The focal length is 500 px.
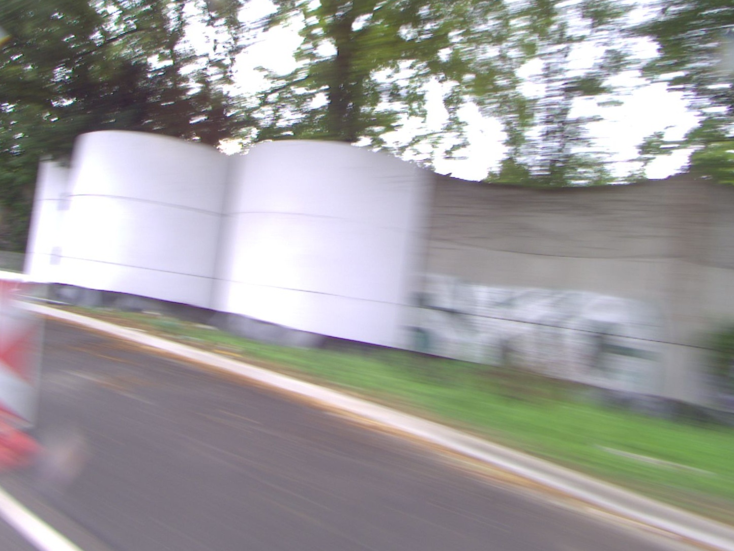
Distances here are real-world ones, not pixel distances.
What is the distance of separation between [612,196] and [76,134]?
12682 mm

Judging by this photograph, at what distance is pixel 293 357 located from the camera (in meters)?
8.22

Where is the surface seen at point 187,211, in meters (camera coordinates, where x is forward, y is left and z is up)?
(11.80, 4.29, 1.47)

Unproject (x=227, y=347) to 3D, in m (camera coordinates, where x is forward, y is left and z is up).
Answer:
(8.37, 2.36, -1.18)

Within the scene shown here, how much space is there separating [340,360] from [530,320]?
510 cm

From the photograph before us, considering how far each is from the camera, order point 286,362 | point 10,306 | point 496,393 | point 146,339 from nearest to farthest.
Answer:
point 10,306, point 496,393, point 286,362, point 146,339

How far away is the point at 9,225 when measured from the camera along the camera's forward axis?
61.6ft

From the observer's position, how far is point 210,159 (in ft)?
39.5

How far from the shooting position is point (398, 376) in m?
7.95

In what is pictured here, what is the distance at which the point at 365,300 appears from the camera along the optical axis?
10438 mm

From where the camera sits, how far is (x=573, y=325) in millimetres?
11019

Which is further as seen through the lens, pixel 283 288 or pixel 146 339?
pixel 283 288

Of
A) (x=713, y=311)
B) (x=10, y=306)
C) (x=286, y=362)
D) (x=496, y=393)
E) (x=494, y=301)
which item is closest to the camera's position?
(x=10, y=306)

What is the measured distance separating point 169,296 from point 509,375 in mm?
8117

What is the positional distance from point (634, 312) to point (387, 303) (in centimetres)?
478

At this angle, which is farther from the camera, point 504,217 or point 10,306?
point 504,217

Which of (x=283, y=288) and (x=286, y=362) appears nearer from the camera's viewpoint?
(x=286, y=362)

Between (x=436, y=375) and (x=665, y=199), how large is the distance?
5597 mm

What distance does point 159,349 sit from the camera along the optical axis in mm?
8303

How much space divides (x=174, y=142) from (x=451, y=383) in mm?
8568

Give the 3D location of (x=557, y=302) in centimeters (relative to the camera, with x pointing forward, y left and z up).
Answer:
(1126, -419, -57)

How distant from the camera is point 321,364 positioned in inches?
299

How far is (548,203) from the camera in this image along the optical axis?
11605 millimetres
